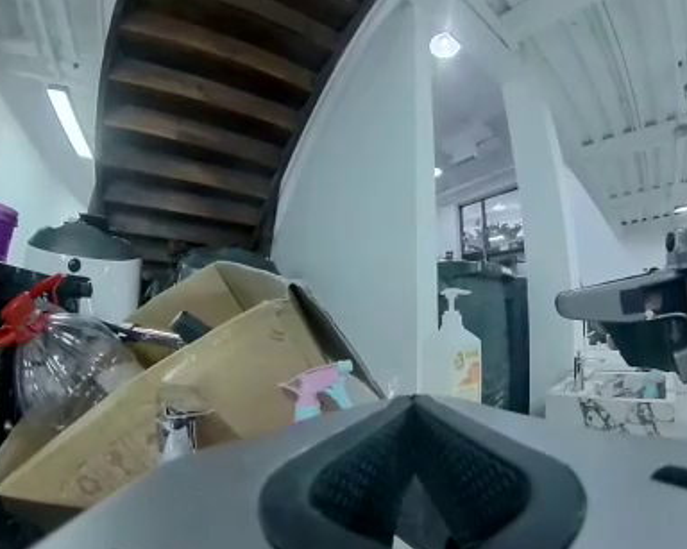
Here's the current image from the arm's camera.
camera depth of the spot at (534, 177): 47.0in
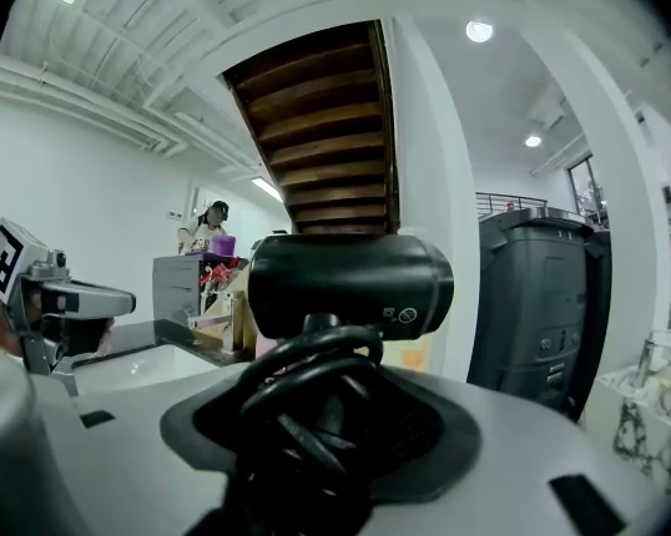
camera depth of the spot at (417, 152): 38.8in
